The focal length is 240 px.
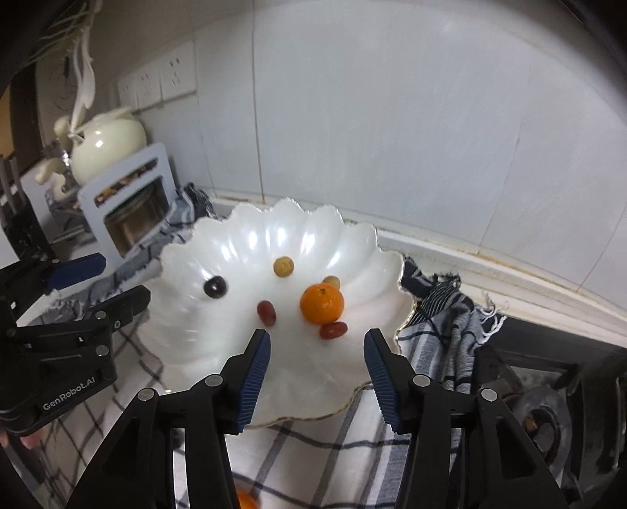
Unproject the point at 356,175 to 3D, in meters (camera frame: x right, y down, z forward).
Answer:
(0.051, -0.122, 0.296)

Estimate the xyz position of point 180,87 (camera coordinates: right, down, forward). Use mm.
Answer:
(-218, -291, 258)

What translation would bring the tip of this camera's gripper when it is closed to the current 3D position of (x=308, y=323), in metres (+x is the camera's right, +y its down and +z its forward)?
(-0.011, 0.024, 0.134)

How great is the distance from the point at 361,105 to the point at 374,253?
7.07 inches

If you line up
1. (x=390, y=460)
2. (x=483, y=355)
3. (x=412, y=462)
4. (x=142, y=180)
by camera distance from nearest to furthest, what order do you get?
(x=412, y=462) < (x=390, y=460) < (x=483, y=355) < (x=142, y=180)

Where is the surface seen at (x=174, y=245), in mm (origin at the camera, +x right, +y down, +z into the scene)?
(-178, -30, 264)

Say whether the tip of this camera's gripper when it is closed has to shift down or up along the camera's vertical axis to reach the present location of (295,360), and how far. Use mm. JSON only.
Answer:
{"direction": "down", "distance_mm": 56}

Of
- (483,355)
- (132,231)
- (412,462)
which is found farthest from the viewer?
(132,231)

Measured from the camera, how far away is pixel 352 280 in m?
0.298

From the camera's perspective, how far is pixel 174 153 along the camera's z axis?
1.180ft

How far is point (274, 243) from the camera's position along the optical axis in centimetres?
33.0

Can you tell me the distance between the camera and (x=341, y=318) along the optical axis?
0.881 feet

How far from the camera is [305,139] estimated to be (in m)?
0.282

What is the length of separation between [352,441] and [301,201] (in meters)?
0.317

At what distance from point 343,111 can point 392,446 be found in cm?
35.1

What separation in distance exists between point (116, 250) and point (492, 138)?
541mm

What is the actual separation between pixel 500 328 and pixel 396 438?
205 millimetres

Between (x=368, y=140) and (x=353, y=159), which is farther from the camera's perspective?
(x=353, y=159)

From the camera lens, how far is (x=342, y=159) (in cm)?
28.7

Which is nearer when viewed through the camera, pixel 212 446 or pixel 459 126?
pixel 212 446

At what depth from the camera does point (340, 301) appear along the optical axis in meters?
0.250

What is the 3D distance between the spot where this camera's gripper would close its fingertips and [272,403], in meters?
0.097

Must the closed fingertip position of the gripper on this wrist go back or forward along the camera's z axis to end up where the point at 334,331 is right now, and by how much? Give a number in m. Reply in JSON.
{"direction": "forward", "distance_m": 0.115}

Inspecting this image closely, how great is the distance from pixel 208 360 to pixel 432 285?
0.279m

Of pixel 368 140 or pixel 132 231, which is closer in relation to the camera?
pixel 368 140

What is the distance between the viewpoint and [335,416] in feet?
0.633

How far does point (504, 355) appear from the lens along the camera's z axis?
0.582 feet
